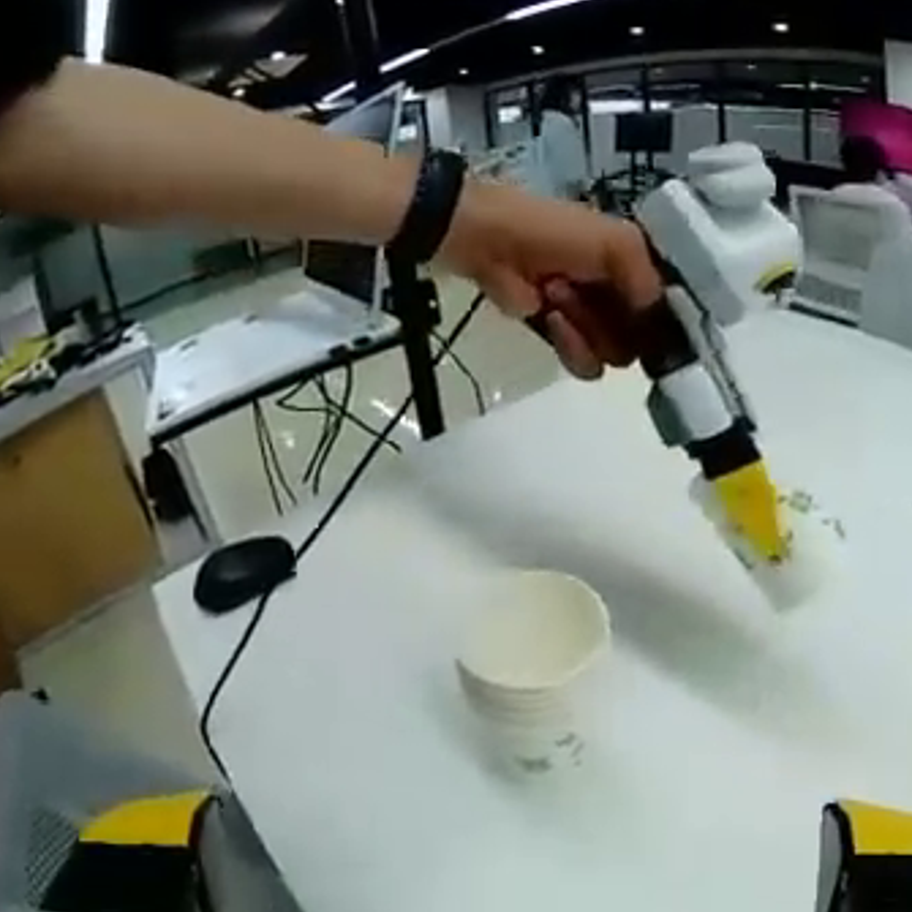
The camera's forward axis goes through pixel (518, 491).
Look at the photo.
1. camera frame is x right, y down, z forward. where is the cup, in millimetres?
13, 49, 269
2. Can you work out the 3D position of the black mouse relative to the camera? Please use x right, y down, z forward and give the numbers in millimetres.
-226, 37, 456
